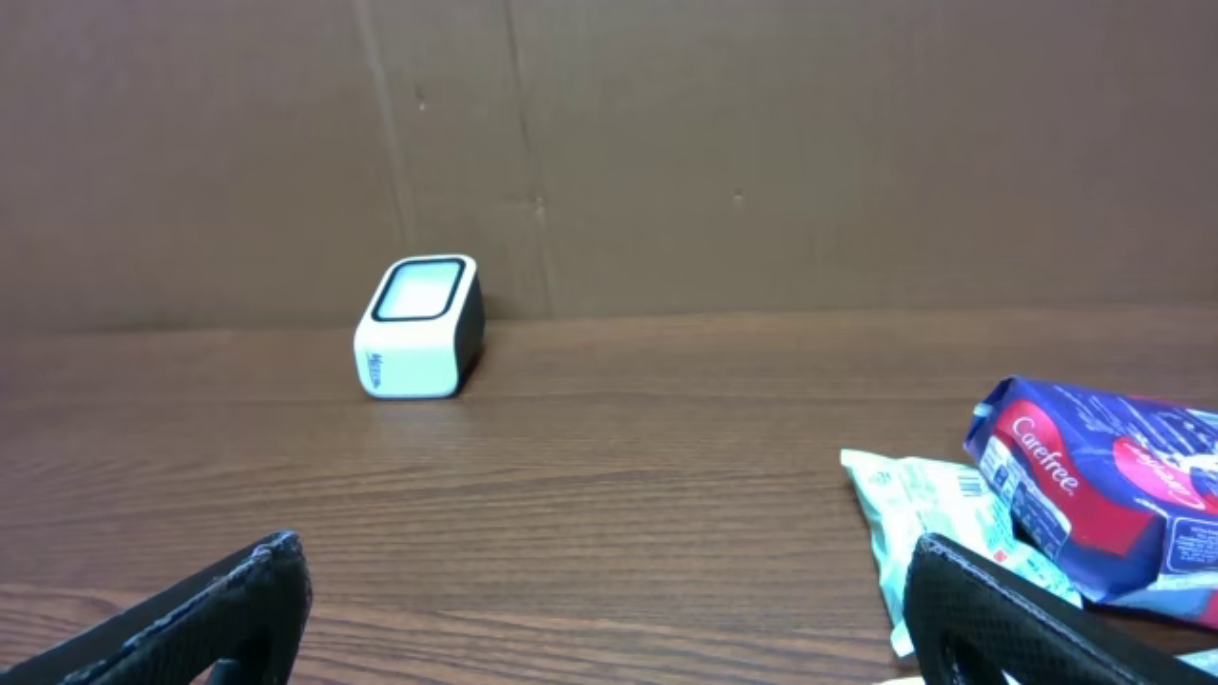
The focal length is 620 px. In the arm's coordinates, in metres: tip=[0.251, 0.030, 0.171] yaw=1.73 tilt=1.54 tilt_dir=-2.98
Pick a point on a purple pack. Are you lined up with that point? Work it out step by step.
Purple pack: pixel (1097, 459)
Going straight down, the gripper lands: below the picture
Offset right in the picture ≈ 0.202 m
Offset up in the picture ≈ 0.144 m
Picture right, in the arm's axes = (cos(yaw), sin(yaw)) = (cos(1.73), sin(1.73)) = (-0.159, 0.987)
Picture up, in the arm's axes = (-sin(yaw), cos(yaw)) = (-0.987, -0.159)
Move = offset right × picture right + offset up × picture up = 0.202 × (-0.159, 0.987) + 0.144 × (-0.987, -0.159) = (-0.174, 0.176) m
Goal = tip + move = (0.251, 0.030) + (-0.174, 0.176) = (0.077, 0.206) m
Length of the move = √((-0.174)² + 0.176²) = 0.247 m
Lined up (within 0.02 m)? 0.247 ≥ 0.02, so no
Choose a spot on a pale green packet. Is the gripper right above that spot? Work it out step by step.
Pale green packet: pixel (923, 495)
Going straight down, the gripper lands: below the picture
Offset right in the picture ≈ 0.154 m
Offset up in the picture ≈ 0.185 m
Picture right, in the arm's axes = (cos(yaw), sin(yaw)) = (cos(1.73), sin(1.73)) = (-0.159, 0.987)
Picture up, in the arm's axes = (-sin(yaw), cos(yaw)) = (-0.987, -0.159)
Move = offset right × picture right + offset up × picture up = 0.154 × (-0.159, 0.987) + 0.185 × (-0.987, -0.159) = (-0.207, 0.123) m
Goal = tip + move = (0.251, 0.030) + (-0.207, 0.123) = (0.044, 0.153) m
Length of the move = √((-0.207)² + 0.123²) = 0.241 m
Lined up (within 0.02 m)? 0.241 ≥ 0.02, so no
